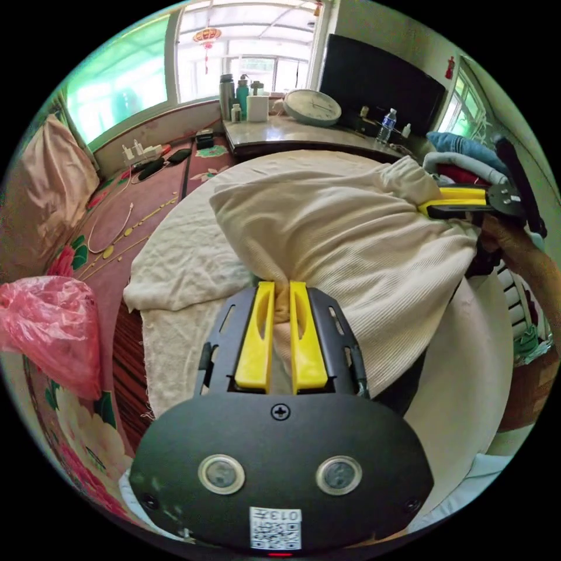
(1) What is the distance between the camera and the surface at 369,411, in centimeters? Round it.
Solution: 4cm or so.
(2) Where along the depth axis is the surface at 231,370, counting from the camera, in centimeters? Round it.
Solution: The camera is 6cm from the surface at 231,370.
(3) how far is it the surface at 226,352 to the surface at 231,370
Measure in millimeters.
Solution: Looks like 10mm.
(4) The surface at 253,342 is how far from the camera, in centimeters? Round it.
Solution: It's 8cm away.
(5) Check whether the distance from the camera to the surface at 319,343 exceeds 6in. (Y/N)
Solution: N
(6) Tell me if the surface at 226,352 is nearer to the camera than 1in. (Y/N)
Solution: N
